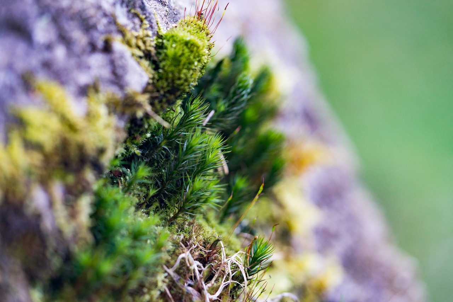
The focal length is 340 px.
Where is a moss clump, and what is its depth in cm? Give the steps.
Pixel: (171, 57)
Opposite edges: (152, 109), (188, 16)
Size in the image = sqrt((188 - 152)^2 + (109 - 16)^2) = 100 px
Actual size: about 2.2 cm
Distance from the camera = focal length * actual size / size in the image = 340 * 2.2 / 100 = 7.5 cm
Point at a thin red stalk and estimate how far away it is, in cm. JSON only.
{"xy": [221, 19], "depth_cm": 8.2}
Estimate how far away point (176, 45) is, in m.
0.075
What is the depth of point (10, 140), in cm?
5.5
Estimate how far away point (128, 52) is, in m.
0.069
